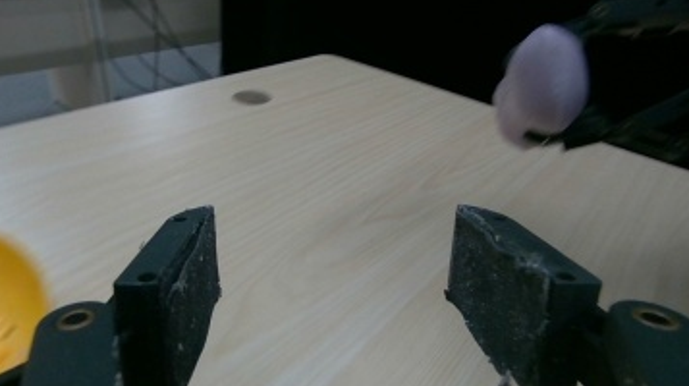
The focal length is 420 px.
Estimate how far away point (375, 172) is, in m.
0.413
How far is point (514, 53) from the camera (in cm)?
21.1
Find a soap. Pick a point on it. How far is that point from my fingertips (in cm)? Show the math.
Where the fingertips would meet: at (336, 232), depth: about 11.4 cm
Soap: at (545, 80), depth: about 19.7 cm
Ahead = object depth - fingertip depth = 19.7 - 11.4 = 8.3 cm
Right of the fingertips: about 10.6 cm
Down from the fingertips: about -6.6 cm
Straight-line distance = sqrt(ahead^2 + right^2 + down^2) = sqrt(8.3^2 + 10.6^2 + (-6.6)^2) = 15.0 cm
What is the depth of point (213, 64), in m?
2.063
